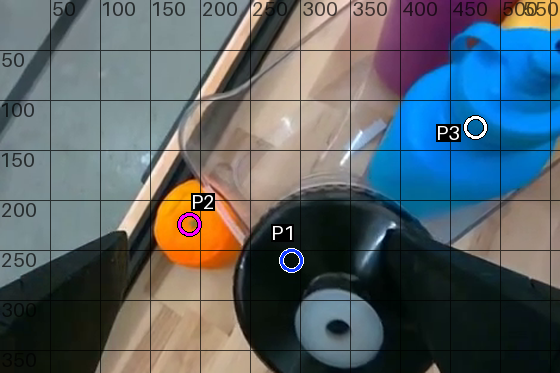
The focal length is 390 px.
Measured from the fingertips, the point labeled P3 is 10.6 cm away.
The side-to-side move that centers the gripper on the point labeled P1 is 0.9 cm right.
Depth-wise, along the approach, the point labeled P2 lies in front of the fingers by 16.6 cm.
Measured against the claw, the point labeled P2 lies left.
